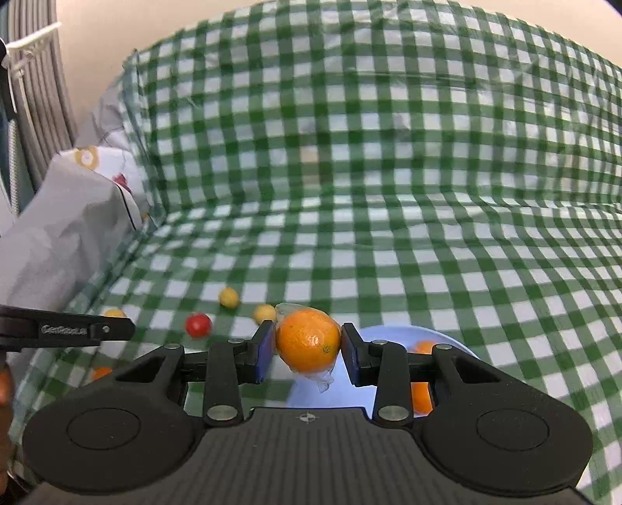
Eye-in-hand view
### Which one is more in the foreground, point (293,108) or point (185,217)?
Point (293,108).

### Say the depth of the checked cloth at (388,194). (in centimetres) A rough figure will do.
55 cm.

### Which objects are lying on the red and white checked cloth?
The checked cloth is green and white, not red and white.

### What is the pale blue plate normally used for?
It is normally used for holding or serving food.

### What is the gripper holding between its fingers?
An orange in clear plastic

